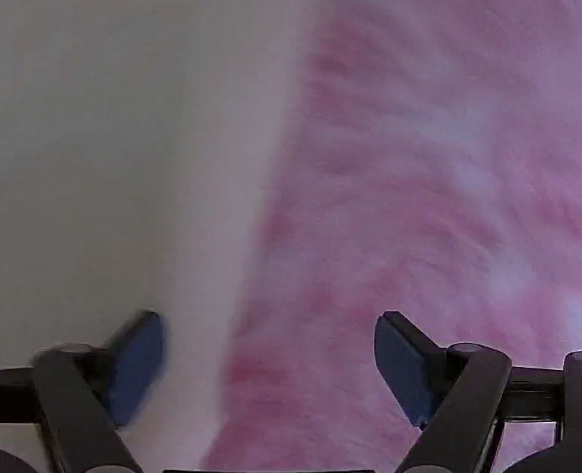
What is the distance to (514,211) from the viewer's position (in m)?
0.233

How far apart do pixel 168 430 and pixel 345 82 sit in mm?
181

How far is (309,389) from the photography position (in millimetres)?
221

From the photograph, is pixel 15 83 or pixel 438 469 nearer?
pixel 438 469

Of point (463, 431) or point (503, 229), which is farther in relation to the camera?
point (503, 229)

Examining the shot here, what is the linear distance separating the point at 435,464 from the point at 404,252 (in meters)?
0.173

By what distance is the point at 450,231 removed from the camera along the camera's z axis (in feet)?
0.767

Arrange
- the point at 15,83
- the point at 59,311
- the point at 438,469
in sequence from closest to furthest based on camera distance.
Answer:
the point at 438,469
the point at 59,311
the point at 15,83

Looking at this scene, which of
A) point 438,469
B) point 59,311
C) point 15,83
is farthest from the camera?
point 15,83

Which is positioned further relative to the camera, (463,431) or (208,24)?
(208,24)

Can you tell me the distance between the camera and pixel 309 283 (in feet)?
0.764

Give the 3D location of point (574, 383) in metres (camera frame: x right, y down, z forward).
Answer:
(0.047, 0.025, 0.080)

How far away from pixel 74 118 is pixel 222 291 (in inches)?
4.66

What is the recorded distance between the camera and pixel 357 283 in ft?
0.758

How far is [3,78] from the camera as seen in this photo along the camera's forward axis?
0.877ft

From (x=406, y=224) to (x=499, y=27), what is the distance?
123mm

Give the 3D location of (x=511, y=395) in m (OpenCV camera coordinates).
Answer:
(0.038, 0.028, 0.085)

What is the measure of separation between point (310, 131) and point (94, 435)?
20.3 cm

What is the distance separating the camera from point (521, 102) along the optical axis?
24.7 cm

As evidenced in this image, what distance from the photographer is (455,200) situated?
0.238m

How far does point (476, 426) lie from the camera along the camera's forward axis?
0.236ft

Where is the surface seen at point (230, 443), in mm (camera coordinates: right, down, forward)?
(-25, 88, 218)

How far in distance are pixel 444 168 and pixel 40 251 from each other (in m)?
0.192
